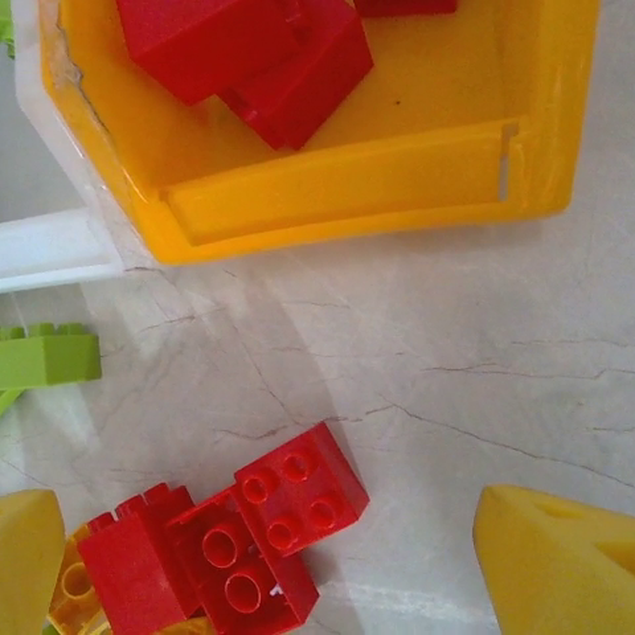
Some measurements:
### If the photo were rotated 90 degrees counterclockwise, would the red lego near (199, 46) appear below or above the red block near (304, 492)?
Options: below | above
below

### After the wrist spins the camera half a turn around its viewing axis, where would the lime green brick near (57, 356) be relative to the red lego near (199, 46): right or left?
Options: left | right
right

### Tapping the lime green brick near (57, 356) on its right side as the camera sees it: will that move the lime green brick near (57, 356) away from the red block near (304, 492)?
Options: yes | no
yes

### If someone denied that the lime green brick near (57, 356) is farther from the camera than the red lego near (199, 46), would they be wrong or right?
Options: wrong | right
wrong

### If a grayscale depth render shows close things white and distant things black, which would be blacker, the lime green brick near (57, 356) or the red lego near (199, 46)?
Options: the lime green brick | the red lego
the lime green brick

